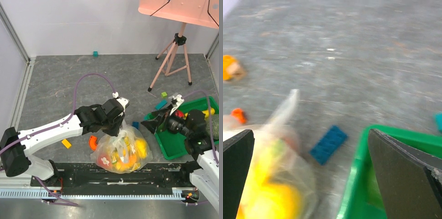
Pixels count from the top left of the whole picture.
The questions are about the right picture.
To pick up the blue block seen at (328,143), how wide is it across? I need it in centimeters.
3.3
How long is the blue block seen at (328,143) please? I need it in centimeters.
6.4
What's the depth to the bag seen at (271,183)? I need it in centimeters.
25.5
